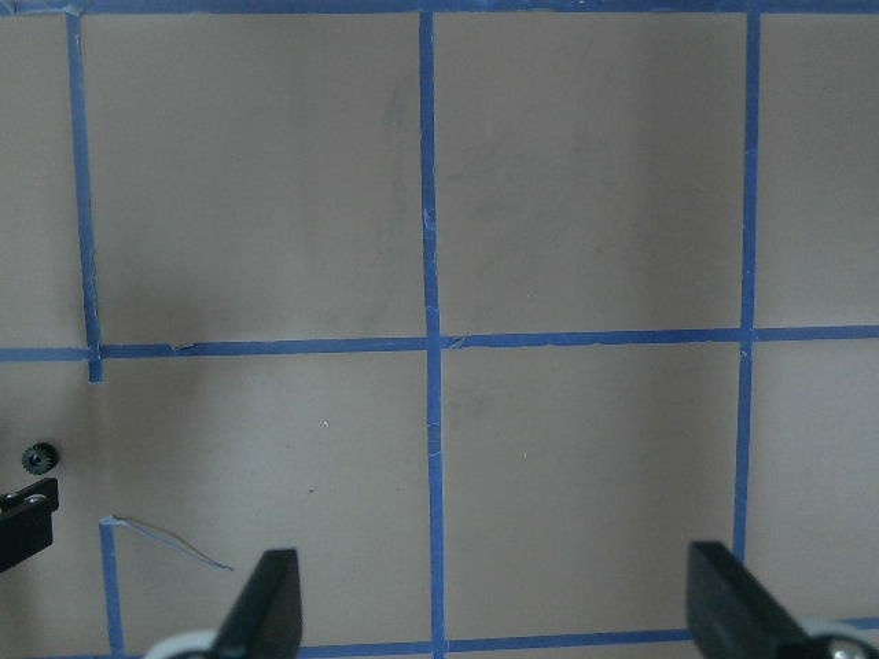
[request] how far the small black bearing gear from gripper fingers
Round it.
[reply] 17 inches.
